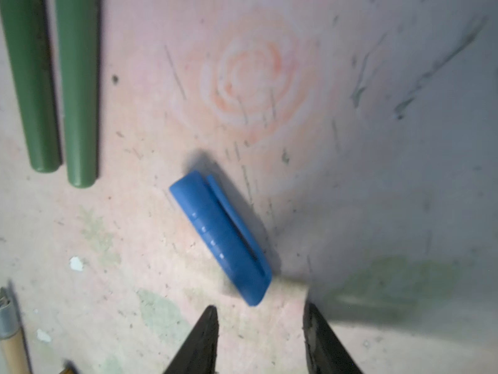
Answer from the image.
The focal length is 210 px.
find the forward offset of the tan pen seen at (8, 330) from the fingertips along the gripper's axis
(Unit: mm)
Answer:
40 millimetres
From the wrist camera, does the tan pen seen at (8, 330) show up left or right of the gripper?
Answer:
left
Say whether I should move up or down, in my camera's view, to point at the tan pen seen at (8, 330).
Answer:
down
